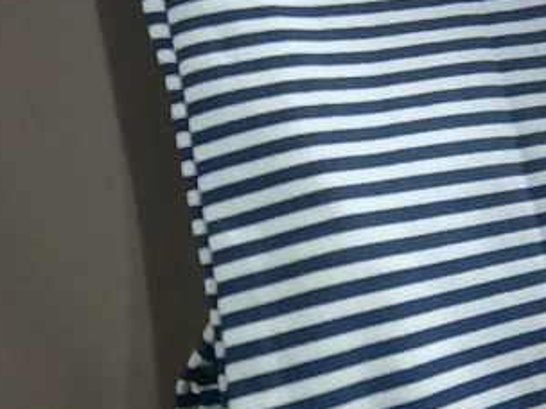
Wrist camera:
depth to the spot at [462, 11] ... 8.1 inches
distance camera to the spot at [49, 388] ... 6.5 inches
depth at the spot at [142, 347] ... 6.7 inches
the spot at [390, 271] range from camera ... 6.9 inches
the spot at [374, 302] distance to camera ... 6.8 inches
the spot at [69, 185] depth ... 6.9 inches
